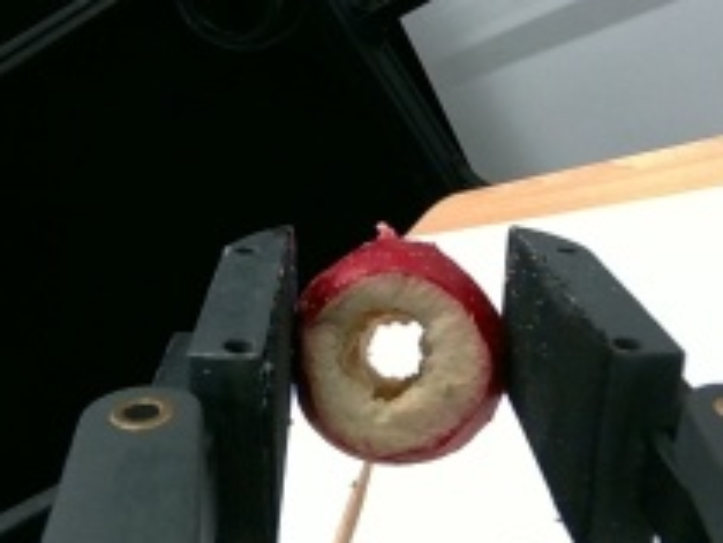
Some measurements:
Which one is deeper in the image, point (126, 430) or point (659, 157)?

point (659, 157)

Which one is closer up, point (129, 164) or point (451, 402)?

point (451, 402)

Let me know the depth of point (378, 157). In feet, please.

6 ft

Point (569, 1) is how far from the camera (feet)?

5 ft

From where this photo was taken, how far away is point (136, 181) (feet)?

5 ft

